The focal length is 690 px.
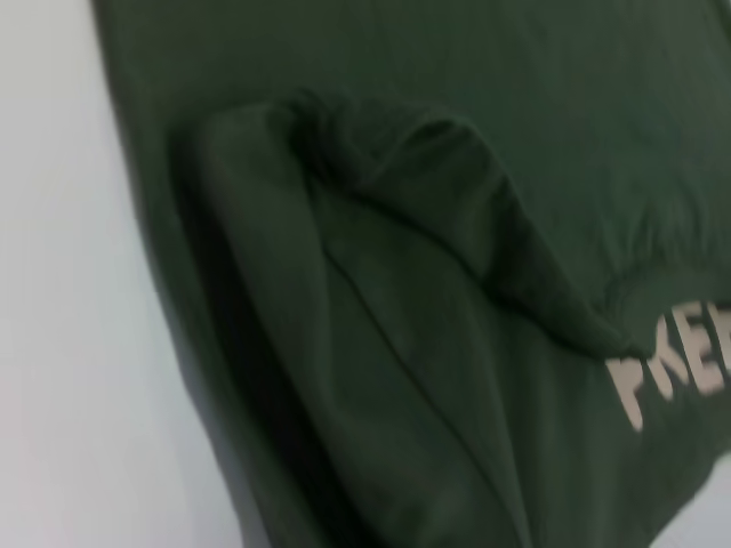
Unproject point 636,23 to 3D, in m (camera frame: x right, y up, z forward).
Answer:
(0.163, 0.150, 0.411)

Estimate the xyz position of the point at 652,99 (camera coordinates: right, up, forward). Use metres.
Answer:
(0.170, 0.104, 0.406)

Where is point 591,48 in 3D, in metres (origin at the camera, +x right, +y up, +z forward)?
(0.125, 0.124, 0.376)

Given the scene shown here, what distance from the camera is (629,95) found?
0.39 meters

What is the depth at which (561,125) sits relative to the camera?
1.161 feet

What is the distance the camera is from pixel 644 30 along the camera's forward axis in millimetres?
416

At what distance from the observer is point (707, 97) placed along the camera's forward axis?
449mm

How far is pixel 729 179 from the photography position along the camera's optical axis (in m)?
0.44

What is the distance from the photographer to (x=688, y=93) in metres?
0.43

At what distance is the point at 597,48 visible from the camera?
0.38 meters

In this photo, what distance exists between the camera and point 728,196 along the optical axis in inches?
16.93

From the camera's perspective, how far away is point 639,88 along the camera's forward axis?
0.40 metres
